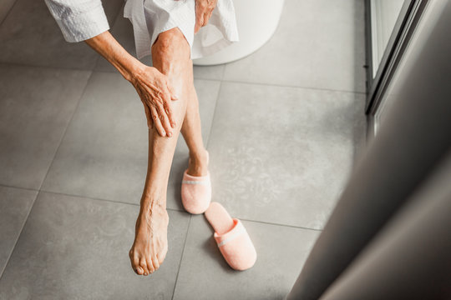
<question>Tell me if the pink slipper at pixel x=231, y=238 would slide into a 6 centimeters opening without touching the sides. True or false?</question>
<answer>False.</answer>
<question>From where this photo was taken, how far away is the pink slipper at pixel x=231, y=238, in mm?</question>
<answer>About 1596 millimeters.</answer>
